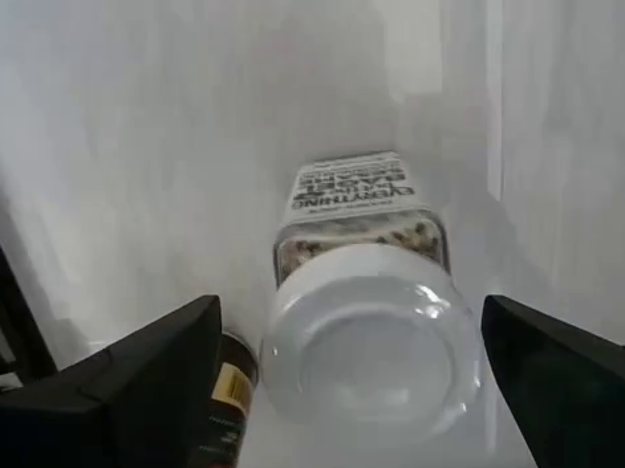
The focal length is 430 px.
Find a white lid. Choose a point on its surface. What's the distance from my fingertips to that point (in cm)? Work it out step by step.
Where the fingertips would meet: pixel (357, 317), depth: about 11.0 cm
White lid: pixel (372, 340), depth: about 8.9 cm
Forward = object depth - fingertip depth = 8.9 - 11.0 = -2.1 cm
Right of the fingertips: about 0.1 cm
Down from the fingertips: about 0.1 cm
Distance = sqrt(forward^2 + right^2 + down^2) = sqrt((-2.1)^2 + 0.1^2 + 0.1^2) = 2.1 cm
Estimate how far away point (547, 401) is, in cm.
8.2
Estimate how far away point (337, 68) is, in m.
0.163
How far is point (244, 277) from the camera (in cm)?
20.2
